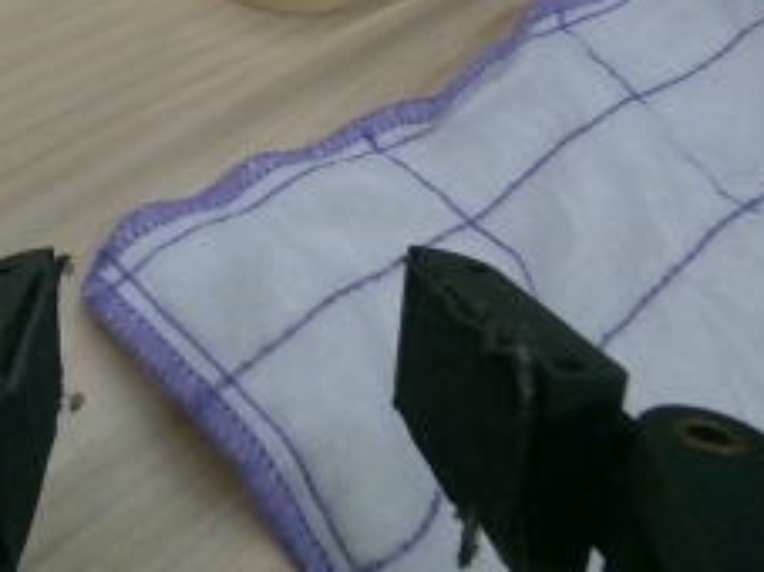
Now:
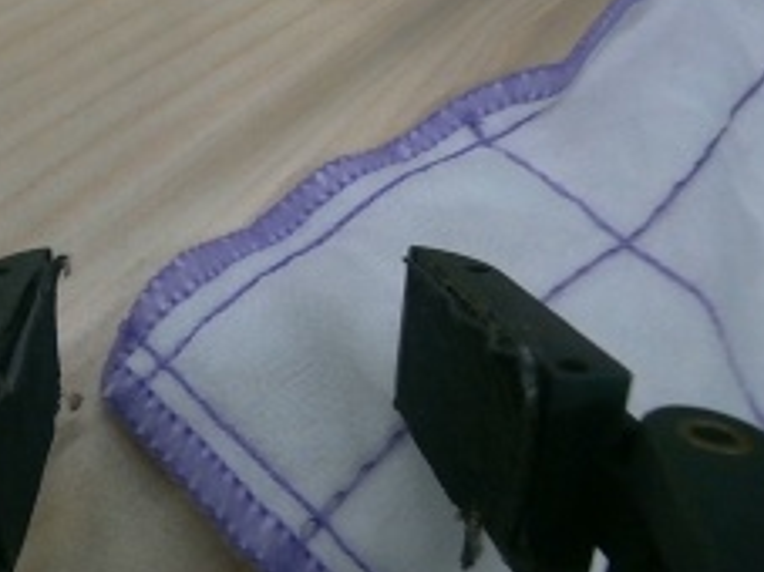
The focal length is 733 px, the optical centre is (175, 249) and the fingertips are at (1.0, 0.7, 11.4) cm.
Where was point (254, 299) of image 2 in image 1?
[200, 240]
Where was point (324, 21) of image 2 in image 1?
[267, 60]
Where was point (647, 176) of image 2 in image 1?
[492, 179]
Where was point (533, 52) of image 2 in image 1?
[422, 91]
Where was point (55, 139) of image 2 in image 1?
[57, 126]
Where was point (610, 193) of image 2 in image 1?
[464, 188]
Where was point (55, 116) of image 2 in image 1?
[58, 110]
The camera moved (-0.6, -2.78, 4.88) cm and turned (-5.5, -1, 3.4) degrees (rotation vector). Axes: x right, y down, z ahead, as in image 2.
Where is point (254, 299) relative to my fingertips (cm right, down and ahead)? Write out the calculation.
In image 1: (200, 240)
Lens distortion: small
With the camera's turn undone = (200, 240) rotated by (5.5, 1, -3.4) degrees = (210, 167)
Shift in y = 167 - 299 = -132 px
Pixels from centre = 167 - 249 = -82 px
Depth = (focal length * move down - pixels from centre * move ahead) / shift = (733 * (-2.78) - (-82) * 4.88) / (-132) = (-2037.74 - (-400.16)) / (-132) = -1637.58 / (-132) = 12.4 cm
Right of the camera = (x - centre x) * depth / focal length = (254 - 175) * 12.4 / 733 = 1.3 cm
Down from the camera = (y - centre y) * depth / focal length = (299 - 249) * 12.4 / 733 = 0.8 cm
From the fingertips = (right, down, depth) - fingertips = (1.3, 0.8, 12.4) - (1.0, 0.7, 11.4) = (0.3, 0.1, 1.0) cm
Between the fingers? maybe
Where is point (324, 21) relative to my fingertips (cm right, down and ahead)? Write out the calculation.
In image 1: (267, 60)
Lens distortion: small
With the camera's turn undone = (267, 60) rotated by (5.5, 1, -3.4) degrees = (269, -23)
Shift in x = 269 - 324 = -55 px
Pixels from centre = 269 - 175 = 94 px
Depth = (focal length * move right - pixels from centre * move ahead) / shift = (733 * (-0.6) - 94 * 4.88) / (-55) = (-439.8 - 458.72) / (-55) = -898.52 / (-55) = 16.3 cm
Right of the camera = (x - centre x) * depth / focal length = (324 - 175) * 16.3 / 733 = 3.3 cm
Down from the camera = (y - centre y) * depth / focal length = (21 - 249) * 16.3 / 733 = -5.1 cm
From the fingertips = (right, down, depth) - fingertips = (3.3, -5.1, 16.3) - (1.0, 0.7, 11.4) = (2.3, -5.8, 4.9) cm
Between the fingers? no
